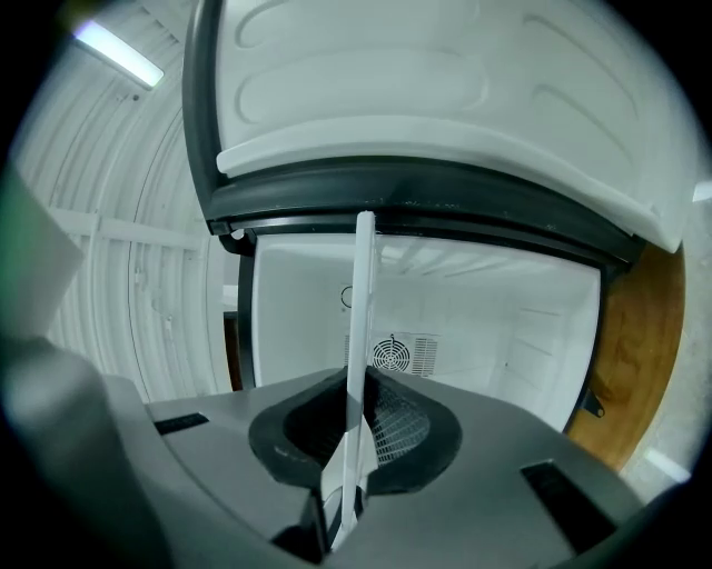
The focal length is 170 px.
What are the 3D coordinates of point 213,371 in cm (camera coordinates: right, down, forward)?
(-151.1, 89.7, 129.7)

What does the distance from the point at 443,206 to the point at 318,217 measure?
0.239ft

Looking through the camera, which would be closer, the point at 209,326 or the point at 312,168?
the point at 312,168

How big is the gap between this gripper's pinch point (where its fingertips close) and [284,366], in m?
0.133

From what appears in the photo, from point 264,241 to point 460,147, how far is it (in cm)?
17.1

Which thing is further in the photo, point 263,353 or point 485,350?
point 485,350

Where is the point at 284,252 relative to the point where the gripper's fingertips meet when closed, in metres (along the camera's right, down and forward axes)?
(-0.069, -0.086, 0.055)

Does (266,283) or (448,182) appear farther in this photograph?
(266,283)

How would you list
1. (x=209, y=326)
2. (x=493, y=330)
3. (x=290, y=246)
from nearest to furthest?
1. (x=290, y=246)
2. (x=493, y=330)
3. (x=209, y=326)

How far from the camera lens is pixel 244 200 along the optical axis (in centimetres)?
8.8

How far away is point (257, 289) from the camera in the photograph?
15.3cm

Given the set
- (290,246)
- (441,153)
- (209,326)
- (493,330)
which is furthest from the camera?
(209,326)

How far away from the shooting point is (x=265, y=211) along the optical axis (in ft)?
0.309

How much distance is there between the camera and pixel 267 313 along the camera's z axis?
16.4 centimetres

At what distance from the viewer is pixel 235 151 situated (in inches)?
2.83

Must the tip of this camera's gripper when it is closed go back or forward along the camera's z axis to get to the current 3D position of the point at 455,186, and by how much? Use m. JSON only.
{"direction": "back", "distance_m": 0.037}

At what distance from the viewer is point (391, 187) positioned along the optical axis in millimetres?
76

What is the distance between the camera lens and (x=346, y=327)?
336 mm

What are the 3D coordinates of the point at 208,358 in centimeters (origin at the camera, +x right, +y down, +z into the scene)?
(-150.4, 73.3, 126.6)

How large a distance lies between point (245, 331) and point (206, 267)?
1744 mm

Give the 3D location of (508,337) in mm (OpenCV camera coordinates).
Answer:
(314, 109, 274)

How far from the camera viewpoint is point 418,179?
72 mm

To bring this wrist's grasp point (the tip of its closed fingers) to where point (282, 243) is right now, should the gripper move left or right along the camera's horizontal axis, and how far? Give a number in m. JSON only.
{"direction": "left", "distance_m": 0.066}

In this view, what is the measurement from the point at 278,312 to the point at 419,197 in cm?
17.9

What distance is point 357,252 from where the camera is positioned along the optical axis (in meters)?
0.089

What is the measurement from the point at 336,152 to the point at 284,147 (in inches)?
1.17

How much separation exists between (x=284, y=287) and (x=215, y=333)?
1.878m
